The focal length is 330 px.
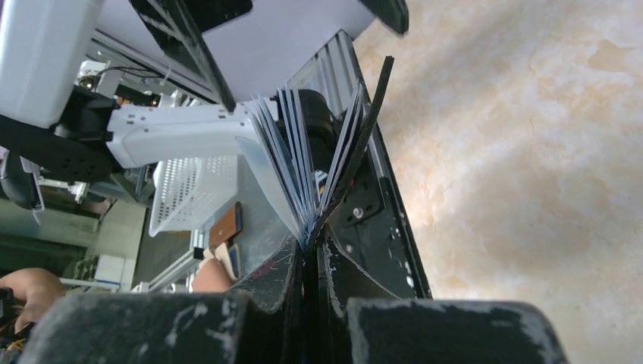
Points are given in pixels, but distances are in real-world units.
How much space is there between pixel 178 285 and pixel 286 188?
31.46 inches

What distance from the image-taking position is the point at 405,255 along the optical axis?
1.272 feet

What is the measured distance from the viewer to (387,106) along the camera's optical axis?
0.491 m

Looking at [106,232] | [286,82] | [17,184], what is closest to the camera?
[17,184]

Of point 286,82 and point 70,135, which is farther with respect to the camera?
point 286,82

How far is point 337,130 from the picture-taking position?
1.710 feet

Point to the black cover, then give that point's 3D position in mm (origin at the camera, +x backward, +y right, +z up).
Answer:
[356,145], at (-118, 13, 14)

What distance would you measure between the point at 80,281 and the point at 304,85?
4500mm

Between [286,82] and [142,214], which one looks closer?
[286,82]

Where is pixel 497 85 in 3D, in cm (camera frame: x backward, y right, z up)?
(-37.1, 20.0, 11.3)

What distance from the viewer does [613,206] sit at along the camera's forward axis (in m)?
0.263

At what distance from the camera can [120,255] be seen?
400.7cm

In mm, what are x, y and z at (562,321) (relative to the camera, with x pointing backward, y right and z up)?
(-264, 196, -112)

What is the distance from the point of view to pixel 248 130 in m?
0.380

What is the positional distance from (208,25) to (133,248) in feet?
14.976

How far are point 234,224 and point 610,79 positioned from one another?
59.7cm

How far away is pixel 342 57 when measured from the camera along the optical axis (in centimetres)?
62.0

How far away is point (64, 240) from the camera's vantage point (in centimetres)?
464.9
